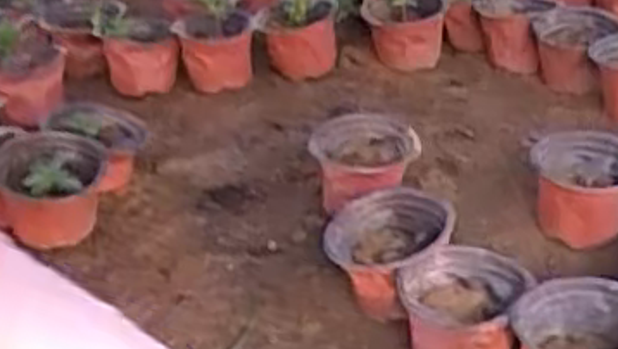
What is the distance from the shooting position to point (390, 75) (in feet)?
4.092

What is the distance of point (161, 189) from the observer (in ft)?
3.509

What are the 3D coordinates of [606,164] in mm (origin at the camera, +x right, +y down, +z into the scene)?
(269, -9, 929)

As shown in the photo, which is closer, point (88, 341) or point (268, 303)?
point (88, 341)

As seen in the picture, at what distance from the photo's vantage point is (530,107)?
3.702 feet

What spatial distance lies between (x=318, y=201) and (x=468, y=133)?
0.206m

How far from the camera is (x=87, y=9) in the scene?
4.296 ft

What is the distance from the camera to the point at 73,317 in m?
0.379

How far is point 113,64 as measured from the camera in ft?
4.003

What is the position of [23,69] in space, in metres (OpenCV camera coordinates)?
(-0.315, -0.116, 1.197)

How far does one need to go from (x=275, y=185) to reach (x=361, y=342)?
0.268 m

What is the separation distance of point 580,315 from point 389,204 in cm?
19.0

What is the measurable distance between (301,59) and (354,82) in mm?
78

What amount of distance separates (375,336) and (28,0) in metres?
0.766

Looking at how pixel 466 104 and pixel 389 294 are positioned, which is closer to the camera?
pixel 389 294

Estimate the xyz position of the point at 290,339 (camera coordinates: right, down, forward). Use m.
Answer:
(-0.014, 0.129, 0.826)

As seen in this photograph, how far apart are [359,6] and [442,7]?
11.7cm

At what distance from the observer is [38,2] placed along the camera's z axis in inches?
53.90

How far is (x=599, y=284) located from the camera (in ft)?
2.474

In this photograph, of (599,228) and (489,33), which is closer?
(599,228)

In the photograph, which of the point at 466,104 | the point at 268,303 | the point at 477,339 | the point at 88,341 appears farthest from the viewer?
the point at 466,104

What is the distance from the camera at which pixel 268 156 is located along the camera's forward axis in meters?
1.121

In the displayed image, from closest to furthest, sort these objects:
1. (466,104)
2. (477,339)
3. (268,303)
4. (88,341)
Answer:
(88,341) → (477,339) → (268,303) → (466,104)
